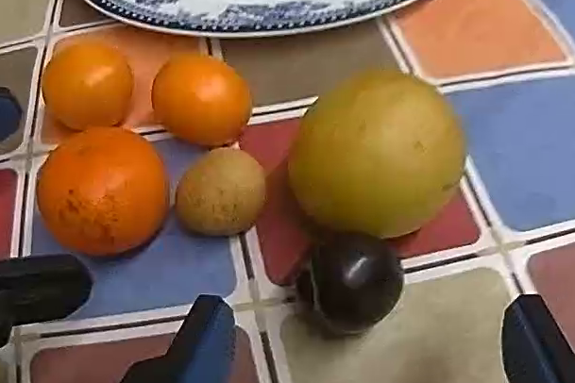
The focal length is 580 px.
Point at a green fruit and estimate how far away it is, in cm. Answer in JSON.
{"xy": [378, 150], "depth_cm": 15.2}
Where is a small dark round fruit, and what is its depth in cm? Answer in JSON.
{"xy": [351, 274], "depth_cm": 14.3}
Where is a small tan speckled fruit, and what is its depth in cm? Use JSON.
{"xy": [220, 197], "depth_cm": 16.4}
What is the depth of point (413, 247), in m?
0.179
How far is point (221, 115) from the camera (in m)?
0.187
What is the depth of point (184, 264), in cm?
17.1
